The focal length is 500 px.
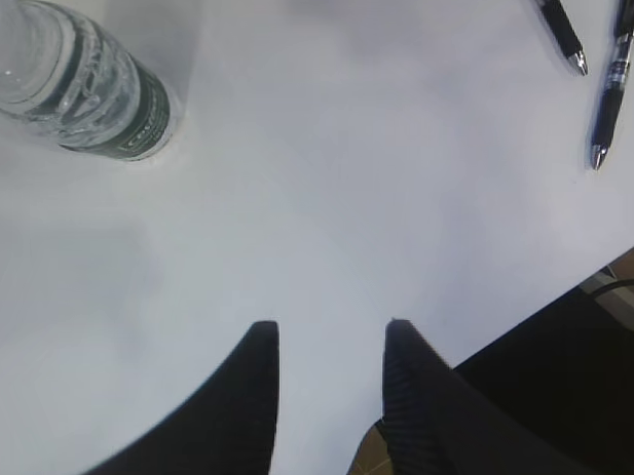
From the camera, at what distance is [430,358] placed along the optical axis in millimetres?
99

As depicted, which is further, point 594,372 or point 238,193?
point 594,372

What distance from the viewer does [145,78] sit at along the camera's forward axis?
0.900 feet

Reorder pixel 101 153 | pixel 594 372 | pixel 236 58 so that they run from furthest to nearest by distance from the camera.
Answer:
1. pixel 594 372
2. pixel 236 58
3. pixel 101 153

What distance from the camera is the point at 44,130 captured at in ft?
0.762

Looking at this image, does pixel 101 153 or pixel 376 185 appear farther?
pixel 376 185

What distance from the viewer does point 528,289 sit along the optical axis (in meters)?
0.353

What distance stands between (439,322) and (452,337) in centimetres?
1.4

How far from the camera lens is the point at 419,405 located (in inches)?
3.34

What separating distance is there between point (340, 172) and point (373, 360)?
133mm

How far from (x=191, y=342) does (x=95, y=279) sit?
0.078 metres

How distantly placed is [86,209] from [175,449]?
0.311 meters

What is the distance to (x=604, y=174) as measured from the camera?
0.349 meters

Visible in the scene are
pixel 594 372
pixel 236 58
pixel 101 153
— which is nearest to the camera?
pixel 101 153

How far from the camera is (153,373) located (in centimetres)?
35.4

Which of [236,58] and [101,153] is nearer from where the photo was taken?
[101,153]

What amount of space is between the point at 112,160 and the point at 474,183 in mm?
247

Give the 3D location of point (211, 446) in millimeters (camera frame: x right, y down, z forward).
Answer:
(-15, 29, 71)

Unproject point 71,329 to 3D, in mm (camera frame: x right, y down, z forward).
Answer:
(-167, 63, 351)

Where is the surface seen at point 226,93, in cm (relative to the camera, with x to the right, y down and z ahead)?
(-6.1, -9.8, 34.2)

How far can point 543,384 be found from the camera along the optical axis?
54.4cm

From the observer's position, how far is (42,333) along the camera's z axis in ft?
1.153

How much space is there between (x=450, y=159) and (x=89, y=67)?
0.229 m
